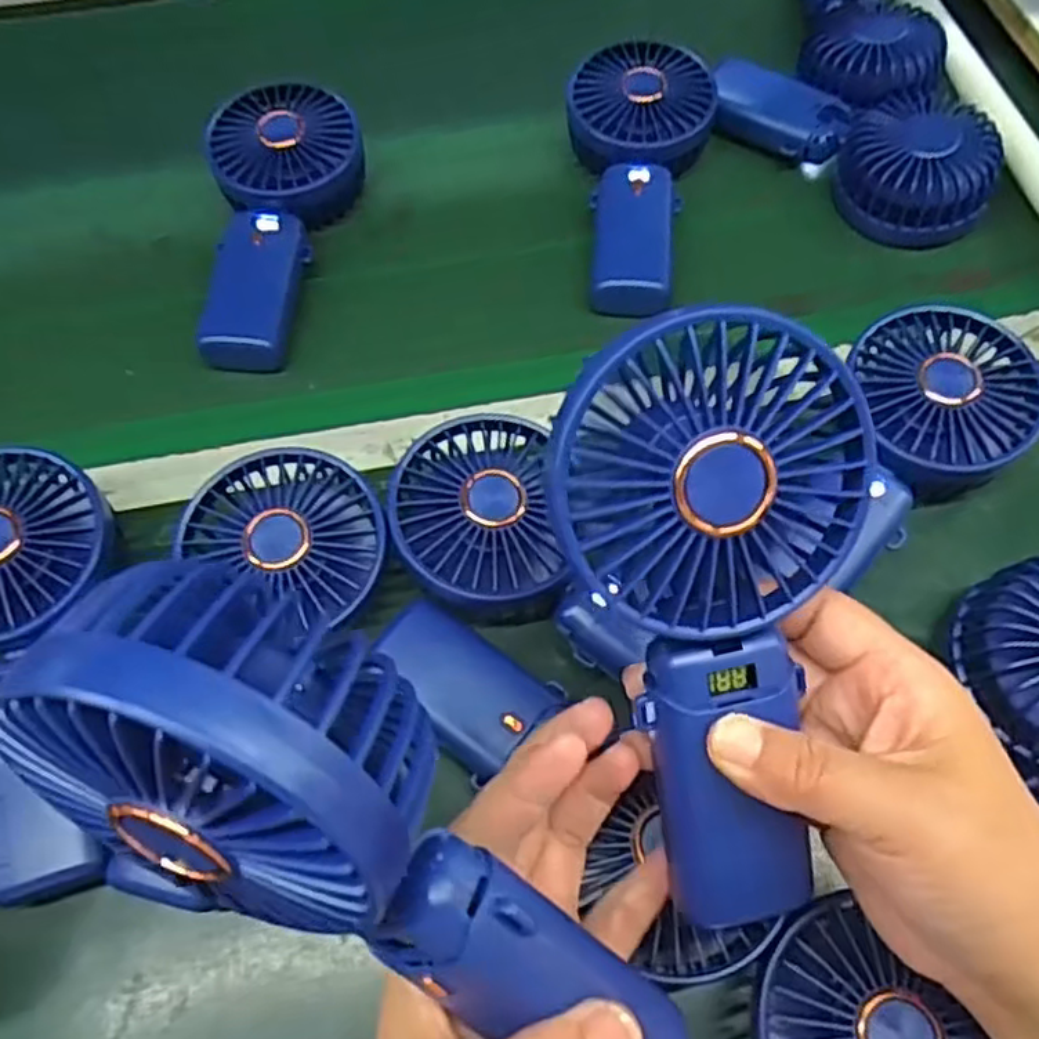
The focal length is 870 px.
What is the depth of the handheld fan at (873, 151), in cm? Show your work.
Edge pixels: (714, 124), (998, 180)
True size: about 17.3 cm
Size in the image = sqrt((998 - 714)^2 + (180 - 124)^2) = 289 px
Depth = focal length * true size / size in the image = 870 * 17.3 / 289 = 52.1 cm
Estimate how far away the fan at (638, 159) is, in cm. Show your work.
Edge pixels: (641, 39), (641, 316)
True size: about 16.2 cm
Size in the image = 316 - 39 = 277 px
Depth = focal length * true size / size in the image = 870 * 16.2 / 277 = 50.9 cm
